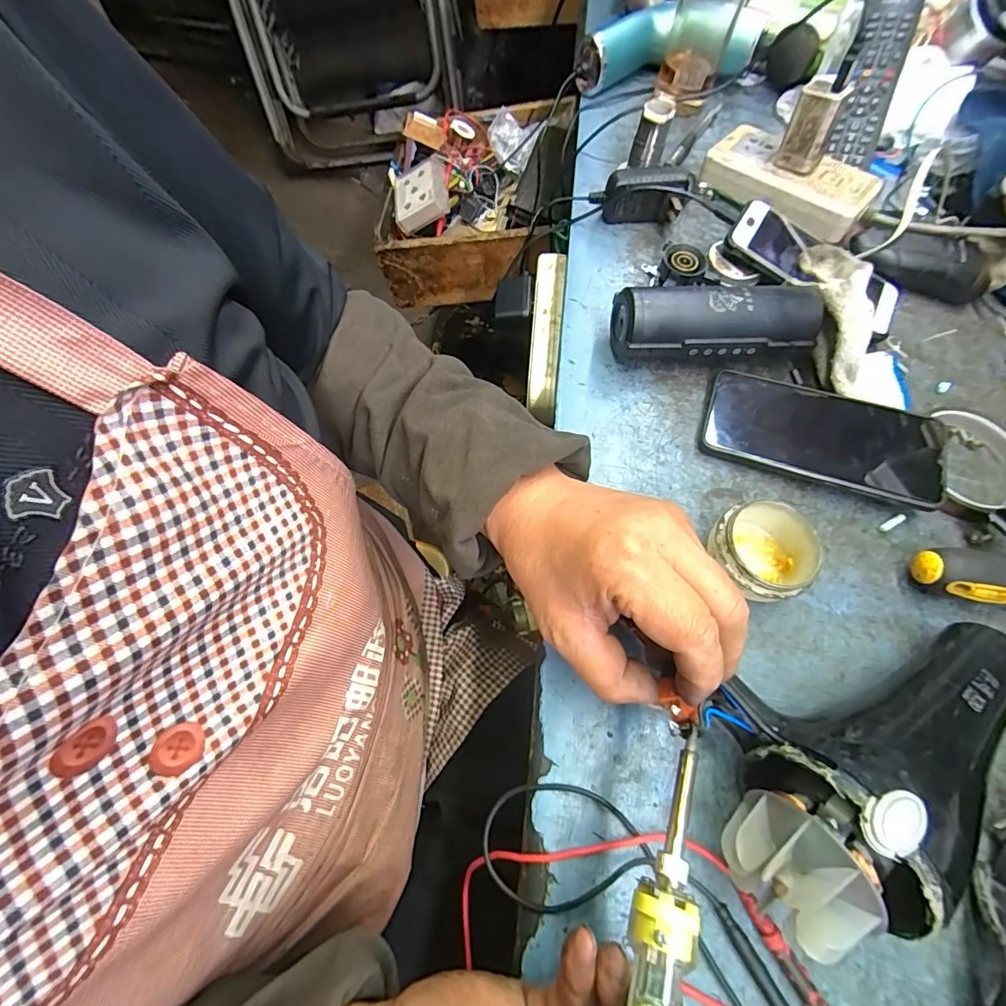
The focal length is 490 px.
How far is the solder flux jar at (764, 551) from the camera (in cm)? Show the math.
Opposite edges: (708, 551), (822, 551)
Physical size across the line of sight ≈ 7.4 cm
Size in pixels = 822 − 708 = 114 px
Distance from the camera = focal length × physical size / size in pixels = 490 × 7.4 / 114 = 31.8 cm
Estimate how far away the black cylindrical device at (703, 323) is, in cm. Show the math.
Opposite edges: (609, 323), (823, 318)
Physical size across the line of sight ≈ 16.7 cm
Size in pixels = √((823 − 609)² + (323 − 318)²) = 214 px
Distance from the camera = focal length × physical size / size in pixels = 490 × 16.7 / 214 = 38.2 cm
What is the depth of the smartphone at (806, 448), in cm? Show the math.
Opposite edges: (704, 409), (944, 469)
Physical size across the line of sight ≈ 18.3 cm
Size in pixels = √((944 − 704)² + (469 − 409)²) = 247 px
Distance from the camera = focal length × physical size / size in pixels = 490 × 18.3 / 247 = 36.3 cm
